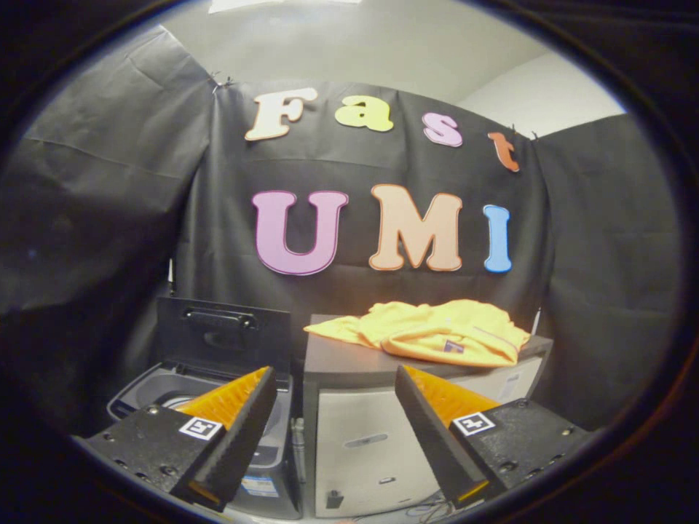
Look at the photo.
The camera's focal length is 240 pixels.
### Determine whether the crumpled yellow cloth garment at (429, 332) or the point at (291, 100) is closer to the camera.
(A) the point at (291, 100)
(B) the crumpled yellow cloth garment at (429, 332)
B

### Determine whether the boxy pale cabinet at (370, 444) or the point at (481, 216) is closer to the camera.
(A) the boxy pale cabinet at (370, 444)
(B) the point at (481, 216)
A

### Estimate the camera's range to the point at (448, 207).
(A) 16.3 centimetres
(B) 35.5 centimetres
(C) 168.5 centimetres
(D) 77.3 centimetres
D

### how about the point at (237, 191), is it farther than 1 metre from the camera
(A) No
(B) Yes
A

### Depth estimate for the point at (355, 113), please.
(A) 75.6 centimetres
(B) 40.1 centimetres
A

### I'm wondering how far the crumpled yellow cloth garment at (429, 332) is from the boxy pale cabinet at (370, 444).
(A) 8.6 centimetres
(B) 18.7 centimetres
B

